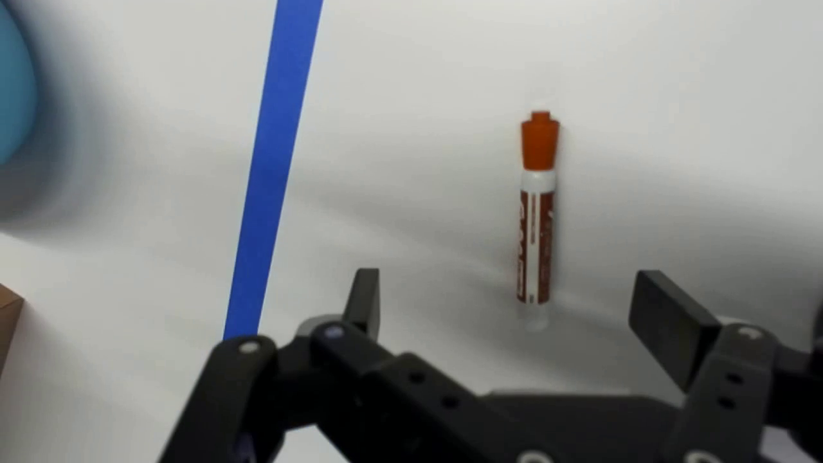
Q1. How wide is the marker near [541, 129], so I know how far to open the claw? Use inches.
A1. 0.7 in

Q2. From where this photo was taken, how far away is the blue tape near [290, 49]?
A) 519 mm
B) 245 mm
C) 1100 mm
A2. B) 245 mm

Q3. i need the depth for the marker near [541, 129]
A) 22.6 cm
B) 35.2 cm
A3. A) 22.6 cm

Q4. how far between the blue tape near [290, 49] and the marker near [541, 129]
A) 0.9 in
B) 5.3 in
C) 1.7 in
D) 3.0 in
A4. B) 5.3 in

